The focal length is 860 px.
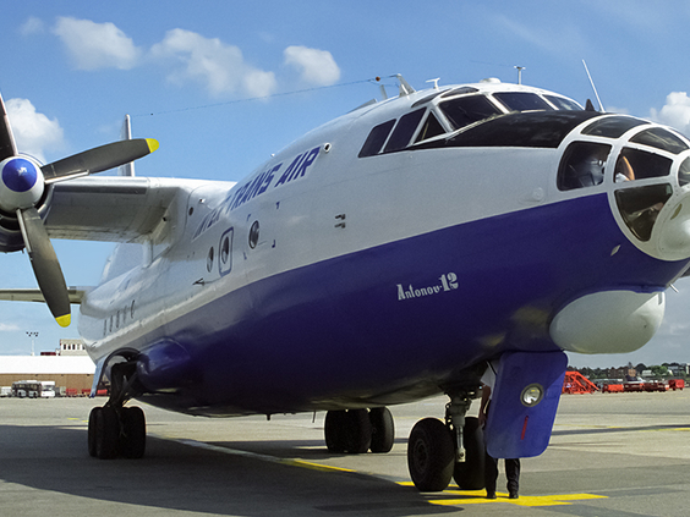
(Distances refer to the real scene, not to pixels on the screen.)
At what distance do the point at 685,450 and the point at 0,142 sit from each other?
1274 cm

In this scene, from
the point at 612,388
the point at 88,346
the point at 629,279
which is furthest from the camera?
the point at 612,388

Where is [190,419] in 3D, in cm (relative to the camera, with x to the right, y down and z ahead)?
(-634, 663, 3572)

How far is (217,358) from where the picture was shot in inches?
504

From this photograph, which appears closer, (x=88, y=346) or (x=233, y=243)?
(x=233, y=243)

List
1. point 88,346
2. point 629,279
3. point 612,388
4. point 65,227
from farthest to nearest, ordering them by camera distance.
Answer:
point 612,388 > point 88,346 > point 65,227 > point 629,279

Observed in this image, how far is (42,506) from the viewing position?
9.42m

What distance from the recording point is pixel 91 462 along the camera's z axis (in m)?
15.1

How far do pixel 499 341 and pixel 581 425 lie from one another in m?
17.2

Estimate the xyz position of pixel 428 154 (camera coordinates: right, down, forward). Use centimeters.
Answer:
(86, -106, 874)

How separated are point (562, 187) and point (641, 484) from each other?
16.5 feet

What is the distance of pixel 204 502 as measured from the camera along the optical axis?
9636mm

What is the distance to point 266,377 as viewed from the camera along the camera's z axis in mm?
11732

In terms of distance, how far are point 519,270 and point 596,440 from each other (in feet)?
40.5

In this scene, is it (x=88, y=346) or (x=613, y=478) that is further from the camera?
(x=88, y=346)

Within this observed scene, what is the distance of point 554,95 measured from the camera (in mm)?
9662

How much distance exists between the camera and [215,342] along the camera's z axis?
12.6m

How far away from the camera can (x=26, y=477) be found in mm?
12588

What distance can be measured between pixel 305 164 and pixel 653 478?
613cm

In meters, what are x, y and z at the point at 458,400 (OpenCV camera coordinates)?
(1.32, 1.65, 9.98)

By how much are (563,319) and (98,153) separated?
851 cm

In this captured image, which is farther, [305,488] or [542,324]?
[305,488]

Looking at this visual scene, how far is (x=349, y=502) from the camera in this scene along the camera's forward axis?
9.46 metres
